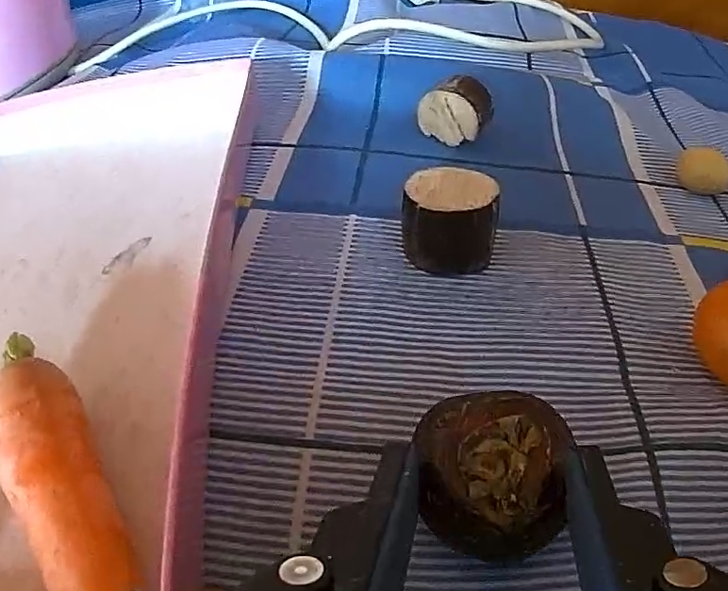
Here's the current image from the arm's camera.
Input: Seen from the camera, which is farther off, the spot at pixel (355, 133) or the spot at pixel (341, 223)?
Output: spot at pixel (355, 133)
Input: Give the depth of the carrot at (57, 482) relative to the camera. In centimeters, please. Digits only.
Output: 11.3
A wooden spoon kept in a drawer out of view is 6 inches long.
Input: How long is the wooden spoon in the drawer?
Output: The wooden spoon is 6 inches long.
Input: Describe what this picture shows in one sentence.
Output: A gripper is positioned around a dark, round item on a blue checked cloth, with two dark-skinned cut pieces with pale insides, a carrot on a pink-edged surface, and some other round items nearby.
Input: I'm trying to tell which is farther from the camera, the spot at (495, 477) or the pink-rimmed tray at (207, 255).
Output: pink-rimmed tray
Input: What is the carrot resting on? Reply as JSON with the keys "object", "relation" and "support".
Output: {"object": "carrot", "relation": "on", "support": "pink-rimmed board or tray"}
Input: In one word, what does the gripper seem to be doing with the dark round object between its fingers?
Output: Grasping
